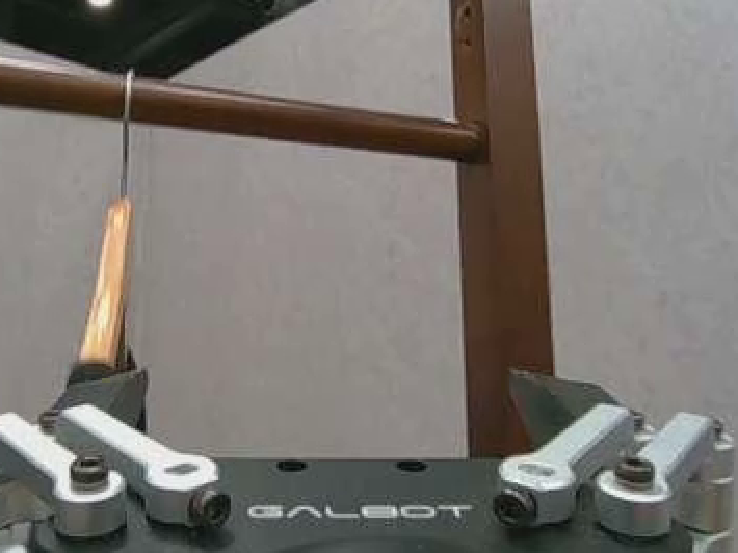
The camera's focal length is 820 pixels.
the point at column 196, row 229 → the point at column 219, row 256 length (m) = 0.14
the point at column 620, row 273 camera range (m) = 1.27
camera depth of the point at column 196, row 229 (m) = 2.14
